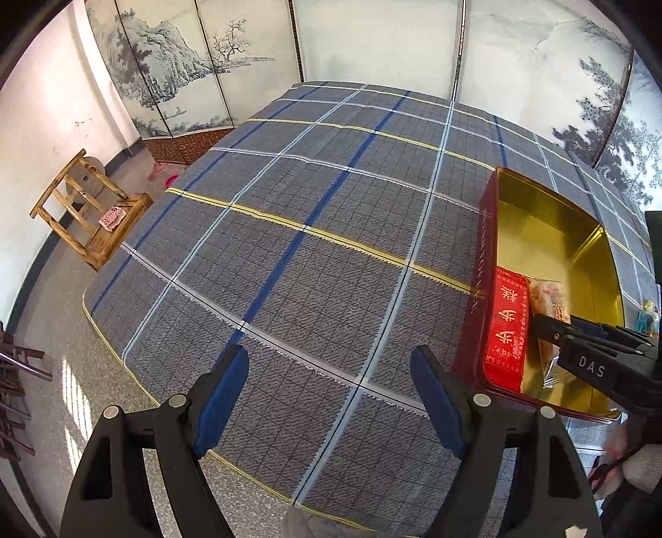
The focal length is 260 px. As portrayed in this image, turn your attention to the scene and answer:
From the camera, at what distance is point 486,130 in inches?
13.66

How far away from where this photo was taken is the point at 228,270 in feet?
0.74

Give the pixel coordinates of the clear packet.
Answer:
[548, 295]

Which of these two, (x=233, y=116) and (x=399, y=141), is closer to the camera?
(x=399, y=141)

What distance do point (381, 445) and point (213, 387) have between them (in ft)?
0.42

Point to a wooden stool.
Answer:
(89, 206)

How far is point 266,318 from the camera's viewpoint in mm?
199

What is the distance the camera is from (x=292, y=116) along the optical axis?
0.39 meters

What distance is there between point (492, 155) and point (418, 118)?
14.7 cm

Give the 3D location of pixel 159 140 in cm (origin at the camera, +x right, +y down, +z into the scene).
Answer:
(-112.5, -93.3, 121.4)

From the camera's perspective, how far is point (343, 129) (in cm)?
34.4

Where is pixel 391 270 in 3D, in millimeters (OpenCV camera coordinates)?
(53, -9, 213)

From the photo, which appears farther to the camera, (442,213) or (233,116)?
(233,116)

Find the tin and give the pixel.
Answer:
(587,257)

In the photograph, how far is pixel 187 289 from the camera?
0.22 m

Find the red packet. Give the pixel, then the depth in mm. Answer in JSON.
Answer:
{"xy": [506, 327], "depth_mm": 163}

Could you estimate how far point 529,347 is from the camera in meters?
0.16

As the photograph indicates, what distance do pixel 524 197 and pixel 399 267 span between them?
18.9 centimetres

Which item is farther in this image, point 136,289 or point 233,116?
point 233,116

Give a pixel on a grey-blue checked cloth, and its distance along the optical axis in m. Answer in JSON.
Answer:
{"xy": [314, 231], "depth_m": 0.239}

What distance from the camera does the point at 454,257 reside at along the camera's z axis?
21.5 centimetres

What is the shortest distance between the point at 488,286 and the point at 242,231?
9.00 inches
